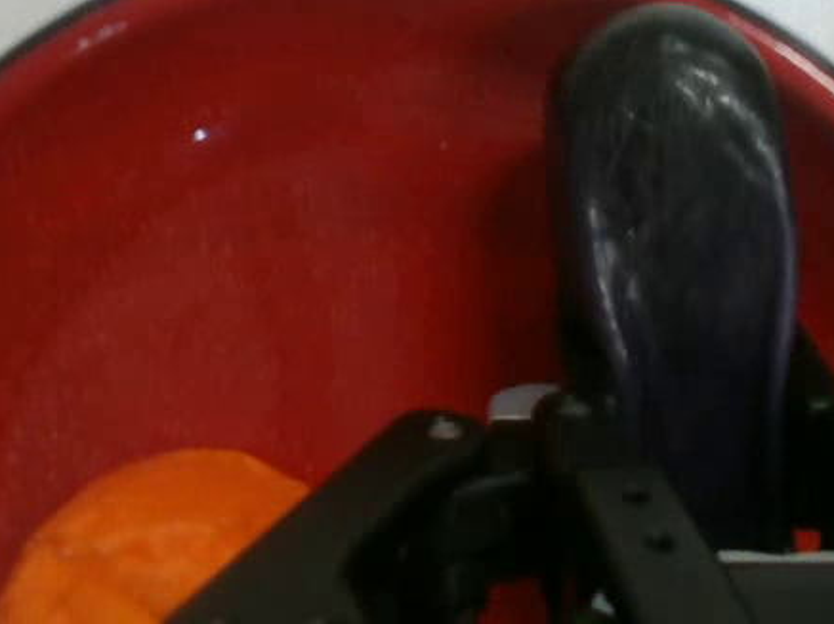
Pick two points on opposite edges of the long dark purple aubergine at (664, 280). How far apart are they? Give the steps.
True size ≈ 3.2 cm
Endpoints: (564, 289), (794, 269)
Size in the image = √((794 - 564)² + (289 - 269)²) = 231 px
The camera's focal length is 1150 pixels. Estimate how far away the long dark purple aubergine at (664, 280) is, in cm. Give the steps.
Distance from the camera = focal length · true size / size in the image = 1150 · 3.2 / 231 = 15.9 cm
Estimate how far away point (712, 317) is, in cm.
15.8
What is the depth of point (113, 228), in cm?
24.9
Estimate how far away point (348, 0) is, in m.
0.24
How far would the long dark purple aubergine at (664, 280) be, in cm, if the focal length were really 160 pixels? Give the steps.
Distance from the camera = focal length · true size / size in the image = 160 · 3.2 / 231 = 2.2 cm
